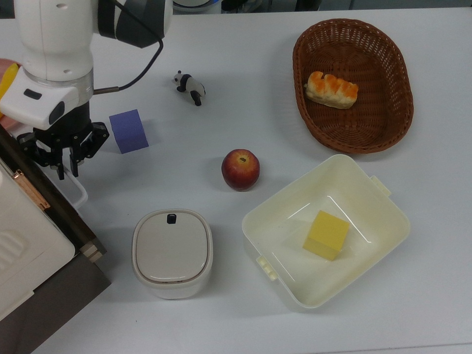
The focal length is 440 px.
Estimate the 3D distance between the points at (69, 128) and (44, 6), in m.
0.186
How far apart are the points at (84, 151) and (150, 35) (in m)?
0.233
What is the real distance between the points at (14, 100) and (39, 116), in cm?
3.9
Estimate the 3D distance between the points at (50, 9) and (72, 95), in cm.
11.7
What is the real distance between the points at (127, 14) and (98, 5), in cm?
3.7
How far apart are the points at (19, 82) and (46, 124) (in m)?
0.065
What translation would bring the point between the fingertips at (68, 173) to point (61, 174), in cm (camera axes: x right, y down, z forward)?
-0.3, 0.1, -2.2
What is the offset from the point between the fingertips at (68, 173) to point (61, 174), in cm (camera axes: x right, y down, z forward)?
-0.3, 0.2, -2.2
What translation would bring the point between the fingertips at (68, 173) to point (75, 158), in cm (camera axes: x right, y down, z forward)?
2.6, -2.5, -3.8
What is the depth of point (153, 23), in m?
0.567
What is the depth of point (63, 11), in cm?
47.8
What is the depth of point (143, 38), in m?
0.577
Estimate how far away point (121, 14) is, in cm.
55.7
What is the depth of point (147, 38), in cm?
58.4
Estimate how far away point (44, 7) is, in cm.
46.9
